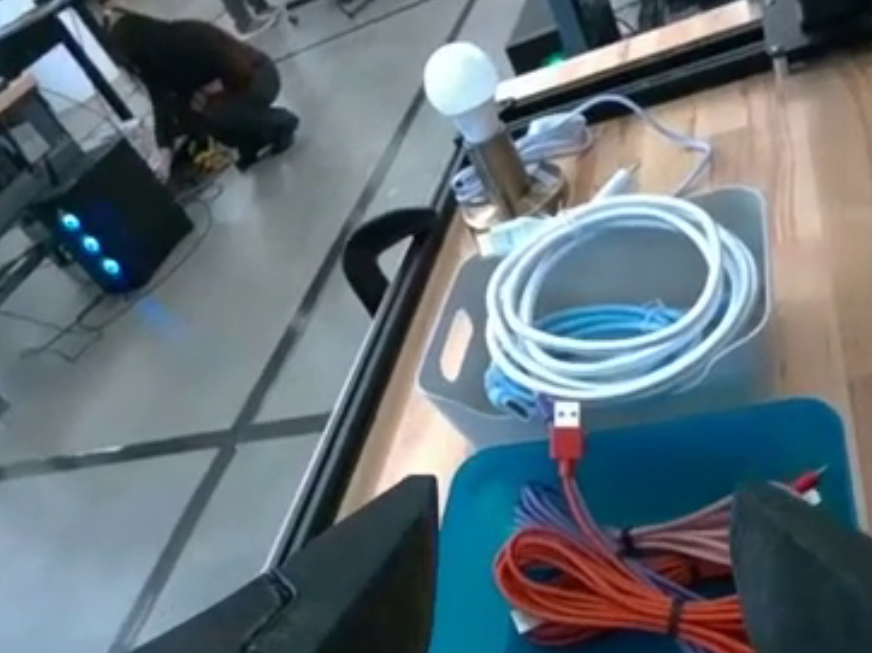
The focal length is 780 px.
At what distance from the camera does the USB plug at (567, 442) appear? Somewhere near 14.8in.
Does the extended centerline of the gripper come within 2in of the USB plug at (567, 442)? No.
